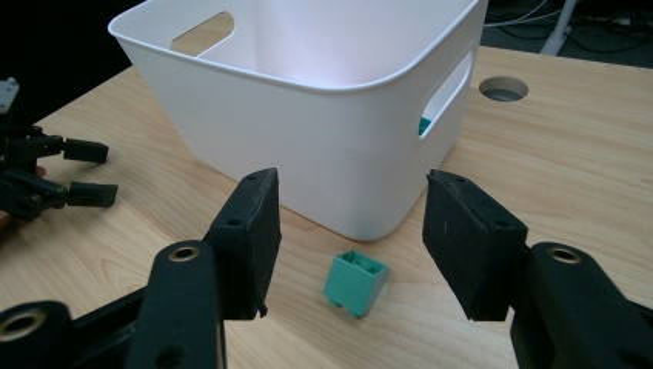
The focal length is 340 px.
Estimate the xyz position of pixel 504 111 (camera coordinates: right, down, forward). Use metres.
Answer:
(0.185, -0.077, 0.343)

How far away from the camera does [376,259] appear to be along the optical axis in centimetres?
25.5

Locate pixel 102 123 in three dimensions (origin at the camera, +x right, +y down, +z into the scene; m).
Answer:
(-0.303, -0.084, 0.452)

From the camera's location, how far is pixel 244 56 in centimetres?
38.3

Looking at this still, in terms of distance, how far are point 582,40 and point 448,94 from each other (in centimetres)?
175.6

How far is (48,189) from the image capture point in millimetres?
292

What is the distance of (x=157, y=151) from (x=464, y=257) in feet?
1.28

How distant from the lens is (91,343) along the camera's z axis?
61 millimetres

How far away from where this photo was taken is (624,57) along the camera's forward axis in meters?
1.42

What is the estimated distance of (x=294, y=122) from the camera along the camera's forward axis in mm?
183

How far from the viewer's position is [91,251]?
11.99 inches

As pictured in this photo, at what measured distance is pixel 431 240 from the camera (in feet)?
0.33

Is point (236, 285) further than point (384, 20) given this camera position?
No

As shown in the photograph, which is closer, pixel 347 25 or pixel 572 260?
pixel 572 260

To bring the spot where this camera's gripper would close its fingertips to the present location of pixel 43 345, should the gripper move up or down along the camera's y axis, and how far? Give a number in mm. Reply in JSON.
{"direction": "down", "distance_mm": 16}

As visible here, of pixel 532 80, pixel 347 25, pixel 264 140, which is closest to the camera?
pixel 264 140

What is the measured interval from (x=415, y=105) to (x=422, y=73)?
17mm

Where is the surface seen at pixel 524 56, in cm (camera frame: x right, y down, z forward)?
(24.3, -15.8, 40.4)

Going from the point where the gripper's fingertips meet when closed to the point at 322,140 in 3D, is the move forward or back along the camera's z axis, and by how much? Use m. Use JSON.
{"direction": "forward", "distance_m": 0.069}

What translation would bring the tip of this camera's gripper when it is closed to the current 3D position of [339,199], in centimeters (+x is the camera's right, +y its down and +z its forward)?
(0.1, 0.1, 10.7)

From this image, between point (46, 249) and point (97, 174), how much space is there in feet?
0.32

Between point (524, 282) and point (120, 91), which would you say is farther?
point (120, 91)

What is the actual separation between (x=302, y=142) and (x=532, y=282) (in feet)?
0.47

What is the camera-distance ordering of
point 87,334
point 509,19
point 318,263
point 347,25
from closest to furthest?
1. point 87,334
2. point 318,263
3. point 347,25
4. point 509,19

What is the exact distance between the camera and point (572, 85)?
35.5 cm

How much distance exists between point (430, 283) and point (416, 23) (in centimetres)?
21.6

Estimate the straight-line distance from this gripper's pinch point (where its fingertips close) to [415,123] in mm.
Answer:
94
